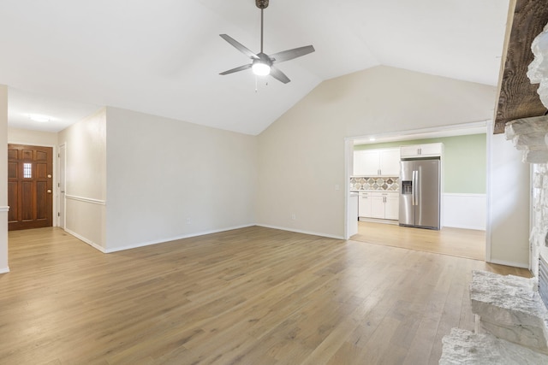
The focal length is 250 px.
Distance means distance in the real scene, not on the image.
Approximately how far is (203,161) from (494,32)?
16.8 feet

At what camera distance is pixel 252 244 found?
487 centimetres

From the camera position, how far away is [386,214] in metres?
7.30

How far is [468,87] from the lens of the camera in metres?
3.89

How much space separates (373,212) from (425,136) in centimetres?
256

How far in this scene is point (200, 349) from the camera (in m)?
1.84

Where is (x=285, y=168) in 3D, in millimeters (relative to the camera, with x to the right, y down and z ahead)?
(295, -349, 6301)

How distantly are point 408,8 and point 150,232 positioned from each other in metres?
5.16

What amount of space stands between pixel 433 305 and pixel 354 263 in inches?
51.4

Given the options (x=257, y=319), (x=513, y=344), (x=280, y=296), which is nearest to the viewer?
(x=513, y=344)

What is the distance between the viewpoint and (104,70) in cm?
356

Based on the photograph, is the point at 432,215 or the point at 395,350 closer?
the point at 395,350

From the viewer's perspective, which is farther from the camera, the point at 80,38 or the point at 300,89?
the point at 300,89

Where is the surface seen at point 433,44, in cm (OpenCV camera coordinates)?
(188, -162, 291)

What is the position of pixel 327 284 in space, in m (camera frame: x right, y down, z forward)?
(0.65, 1.23, 2.99)

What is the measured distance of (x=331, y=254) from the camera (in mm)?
4203

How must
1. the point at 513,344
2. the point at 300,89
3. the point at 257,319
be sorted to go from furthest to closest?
the point at 300,89 → the point at 257,319 → the point at 513,344

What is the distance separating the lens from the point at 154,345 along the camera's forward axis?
187 centimetres

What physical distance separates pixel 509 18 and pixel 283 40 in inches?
140

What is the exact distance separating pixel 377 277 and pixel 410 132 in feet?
9.07

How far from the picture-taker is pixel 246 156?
673cm

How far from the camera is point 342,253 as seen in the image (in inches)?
167

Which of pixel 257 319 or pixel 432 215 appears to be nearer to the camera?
pixel 257 319
